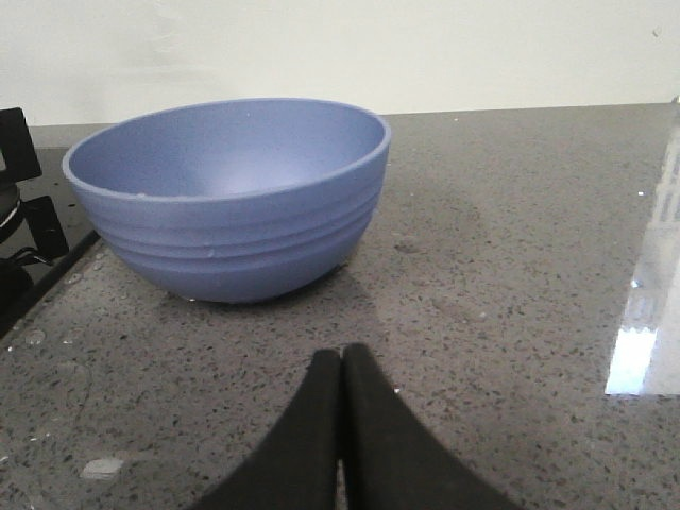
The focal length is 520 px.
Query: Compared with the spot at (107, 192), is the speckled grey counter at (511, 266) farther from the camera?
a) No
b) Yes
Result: b)
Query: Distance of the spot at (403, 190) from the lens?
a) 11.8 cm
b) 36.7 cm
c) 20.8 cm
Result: b)
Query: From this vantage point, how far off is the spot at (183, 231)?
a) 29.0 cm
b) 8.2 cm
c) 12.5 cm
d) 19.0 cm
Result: d)
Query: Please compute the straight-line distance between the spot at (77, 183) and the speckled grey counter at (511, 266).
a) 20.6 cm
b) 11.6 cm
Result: a)
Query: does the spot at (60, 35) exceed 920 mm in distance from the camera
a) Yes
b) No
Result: b)
